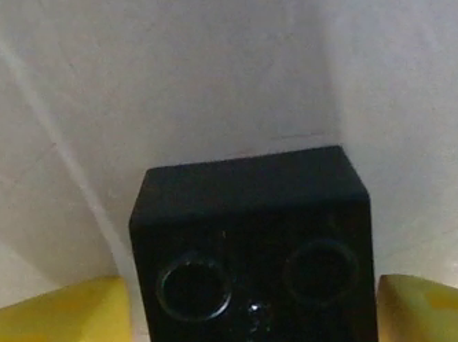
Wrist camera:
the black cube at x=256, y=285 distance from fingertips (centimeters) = 2
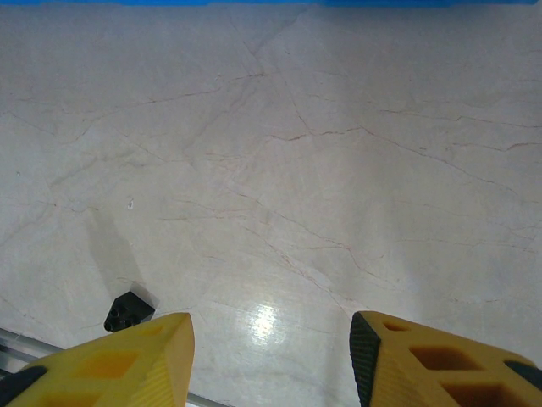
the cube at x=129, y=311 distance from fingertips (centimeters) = 24
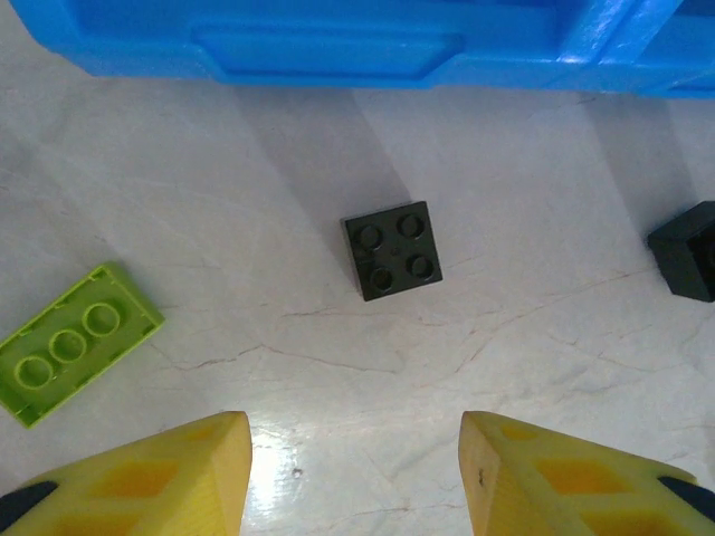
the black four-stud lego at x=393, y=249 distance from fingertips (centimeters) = 9
